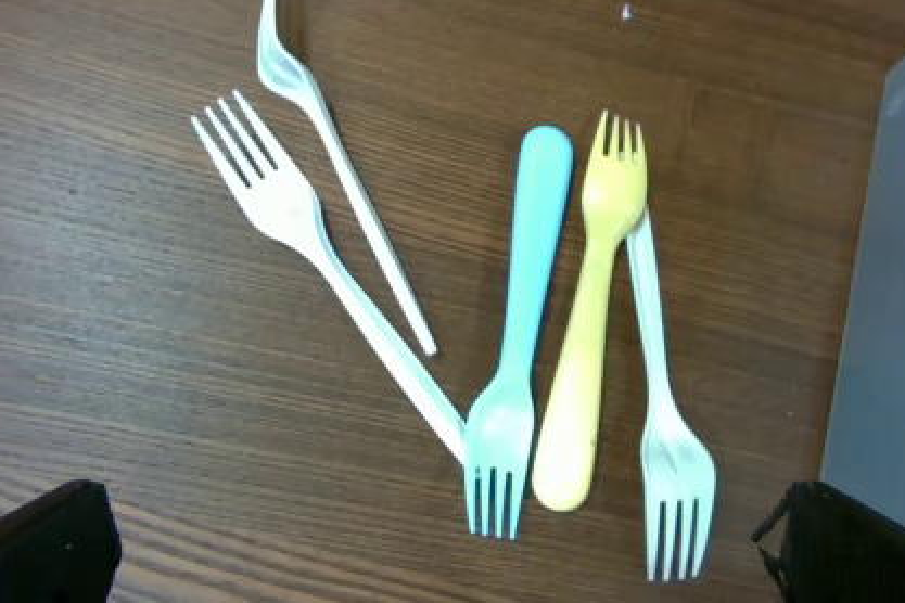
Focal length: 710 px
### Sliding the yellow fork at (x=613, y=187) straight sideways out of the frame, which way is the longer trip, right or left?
Left

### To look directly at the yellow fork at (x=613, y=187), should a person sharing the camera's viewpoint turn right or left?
Right

